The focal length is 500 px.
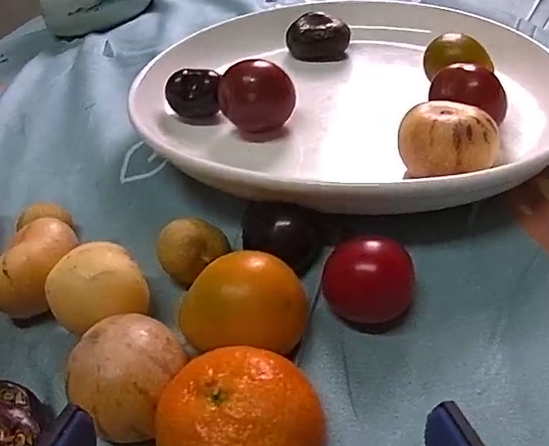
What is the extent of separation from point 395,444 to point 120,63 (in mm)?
380

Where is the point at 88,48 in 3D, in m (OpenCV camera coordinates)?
(-0.179, -0.175, 0.450)

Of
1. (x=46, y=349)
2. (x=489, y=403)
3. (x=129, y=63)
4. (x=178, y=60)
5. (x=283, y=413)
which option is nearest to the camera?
(x=283, y=413)

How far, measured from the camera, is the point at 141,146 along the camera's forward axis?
288 millimetres

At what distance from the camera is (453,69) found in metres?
0.233

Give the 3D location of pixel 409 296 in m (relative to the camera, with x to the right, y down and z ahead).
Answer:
(0.046, 0.024, 0.166)

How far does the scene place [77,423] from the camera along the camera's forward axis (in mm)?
103

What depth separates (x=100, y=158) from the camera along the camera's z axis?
285 mm

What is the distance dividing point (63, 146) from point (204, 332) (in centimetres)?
21.2

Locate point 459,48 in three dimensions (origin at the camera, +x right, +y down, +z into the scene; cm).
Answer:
(10.6, -10.2, 26.4)

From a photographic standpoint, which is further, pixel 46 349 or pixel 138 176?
pixel 138 176

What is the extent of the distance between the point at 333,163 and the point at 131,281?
11.5 centimetres

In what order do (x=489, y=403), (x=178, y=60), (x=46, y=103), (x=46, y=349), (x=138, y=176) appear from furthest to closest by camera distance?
(x=46, y=103) > (x=178, y=60) > (x=138, y=176) > (x=46, y=349) > (x=489, y=403)

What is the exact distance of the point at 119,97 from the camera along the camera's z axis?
0.349 metres

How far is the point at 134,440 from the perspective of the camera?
0.140m

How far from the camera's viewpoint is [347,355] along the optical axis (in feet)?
0.537

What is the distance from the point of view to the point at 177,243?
0.615 ft

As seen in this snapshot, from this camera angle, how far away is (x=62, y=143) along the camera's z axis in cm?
31.1

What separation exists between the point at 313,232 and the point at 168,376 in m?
0.081

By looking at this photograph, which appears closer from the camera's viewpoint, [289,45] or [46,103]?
[289,45]

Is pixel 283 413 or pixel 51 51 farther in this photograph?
pixel 51 51

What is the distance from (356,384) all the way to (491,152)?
0.369 ft

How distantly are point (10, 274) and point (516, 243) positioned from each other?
0.205 metres
